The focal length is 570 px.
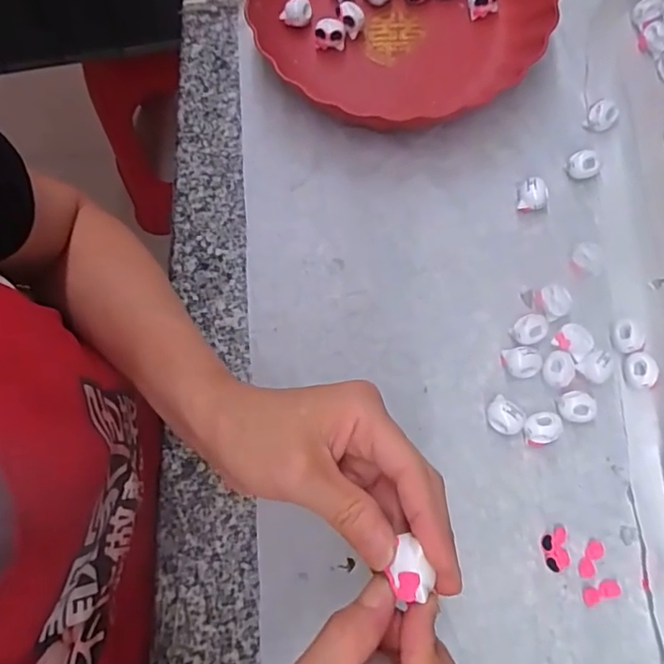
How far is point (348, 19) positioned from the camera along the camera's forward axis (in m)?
0.478

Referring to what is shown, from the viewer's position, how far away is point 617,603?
369 mm

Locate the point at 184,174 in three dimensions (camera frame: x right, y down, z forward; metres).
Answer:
(-0.121, -0.129, 0.464)

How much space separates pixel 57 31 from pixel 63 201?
535mm

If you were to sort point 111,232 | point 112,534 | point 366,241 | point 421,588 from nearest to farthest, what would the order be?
1. point 421,588
2. point 112,534
3. point 111,232
4. point 366,241

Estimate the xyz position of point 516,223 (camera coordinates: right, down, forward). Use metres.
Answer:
(0.145, -0.085, 0.445)

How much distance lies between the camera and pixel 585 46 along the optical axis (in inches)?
18.96

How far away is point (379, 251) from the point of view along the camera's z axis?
43.6 centimetres

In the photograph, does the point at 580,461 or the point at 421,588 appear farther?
the point at 580,461

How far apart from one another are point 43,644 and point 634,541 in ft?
1.163

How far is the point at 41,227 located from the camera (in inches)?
13.73

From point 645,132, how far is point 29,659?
52.1 cm

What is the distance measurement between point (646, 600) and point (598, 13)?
460 mm

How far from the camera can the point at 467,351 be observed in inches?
16.43

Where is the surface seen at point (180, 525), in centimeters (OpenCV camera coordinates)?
(-10.4, 13.3, 38.9)

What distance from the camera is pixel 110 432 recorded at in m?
0.278

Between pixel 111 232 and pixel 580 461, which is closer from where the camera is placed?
pixel 111 232

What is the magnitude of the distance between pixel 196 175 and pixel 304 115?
0.336 ft

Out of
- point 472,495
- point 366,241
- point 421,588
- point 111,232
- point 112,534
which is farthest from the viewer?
point 366,241

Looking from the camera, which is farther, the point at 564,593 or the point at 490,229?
the point at 490,229

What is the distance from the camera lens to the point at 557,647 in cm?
36.1

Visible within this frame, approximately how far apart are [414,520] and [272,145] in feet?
1.113

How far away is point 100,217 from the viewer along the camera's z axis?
0.362 meters
